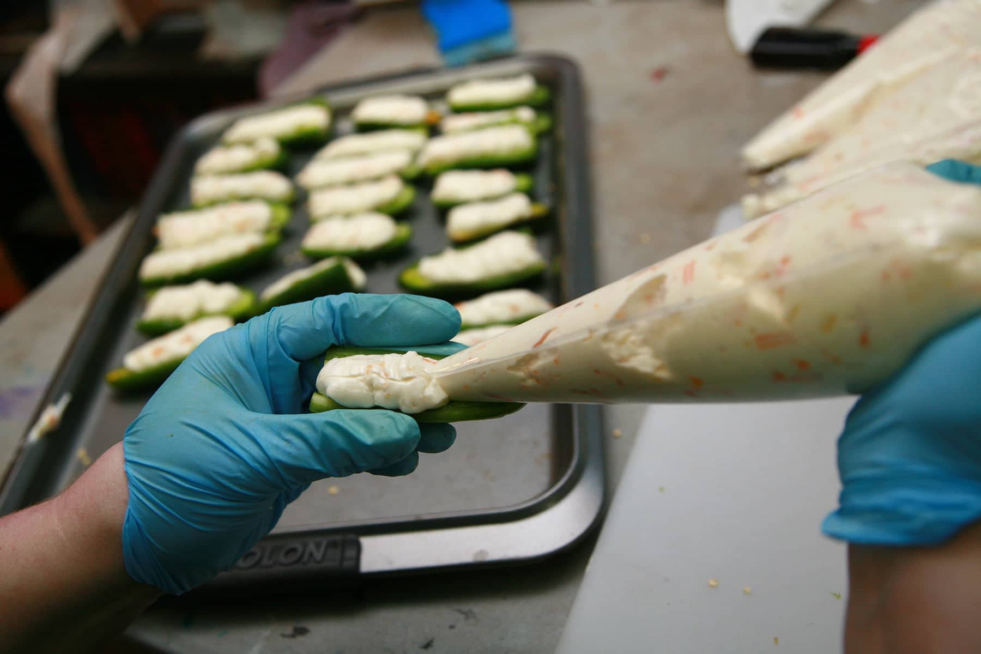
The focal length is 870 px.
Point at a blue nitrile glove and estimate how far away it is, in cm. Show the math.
Location: (261, 431)
Edges: (122, 543), (431, 299)
Span in pixels = √((431 - 122)² + (543 - 299)²) = 394 px
Actual span ≈ 14.9 cm
Depth = focal length × actual span / span in pixels = 870 × 14.9 / 394 = 32.9 cm
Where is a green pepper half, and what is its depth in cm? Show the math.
Location: (428, 415)
Edges: (324, 362), (512, 413)
Span in pixels = √((512 - 324)² + (413 - 362)²) = 195 px
Actual span ≈ 7.5 cm
Depth = focal length × actual span / span in pixels = 870 × 7.5 / 195 = 33.5 cm
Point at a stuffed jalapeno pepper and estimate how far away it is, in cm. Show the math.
Location: (394, 385)
Edges: (320, 371), (518, 409)
Span in pixels = √((518 - 320)² + (409 - 371)²) = 202 px
Actual span ≈ 7.8 cm
Depth = focal length × actual span / span in pixels = 870 × 7.8 / 202 = 33.6 cm
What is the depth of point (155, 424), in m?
0.329
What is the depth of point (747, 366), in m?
0.265
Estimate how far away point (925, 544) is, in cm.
25.2
